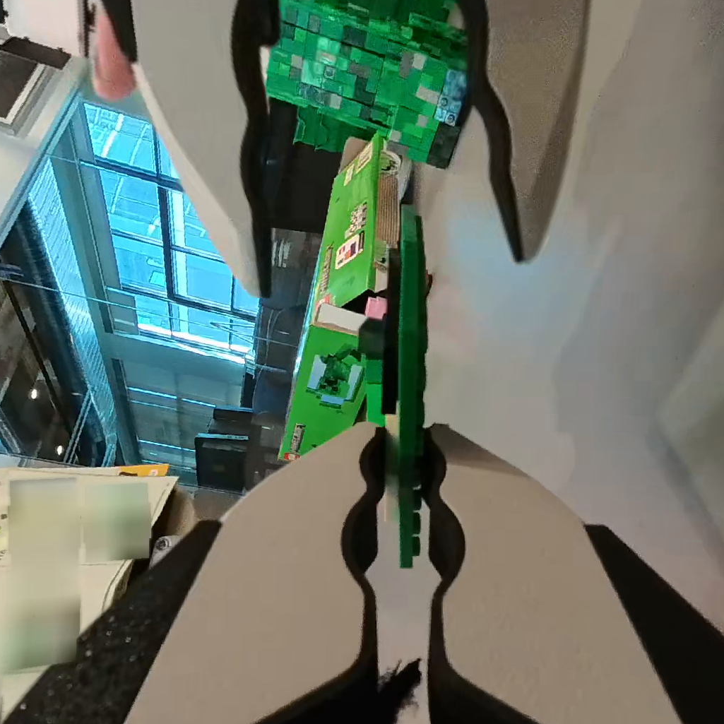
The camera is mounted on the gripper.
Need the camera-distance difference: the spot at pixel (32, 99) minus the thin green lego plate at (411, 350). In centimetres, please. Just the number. 390.7
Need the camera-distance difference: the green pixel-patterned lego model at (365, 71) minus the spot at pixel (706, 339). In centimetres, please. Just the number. 33.3
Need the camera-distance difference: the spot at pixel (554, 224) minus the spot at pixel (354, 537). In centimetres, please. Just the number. 15.1
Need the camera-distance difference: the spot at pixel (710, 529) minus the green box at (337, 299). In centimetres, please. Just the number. -41.8
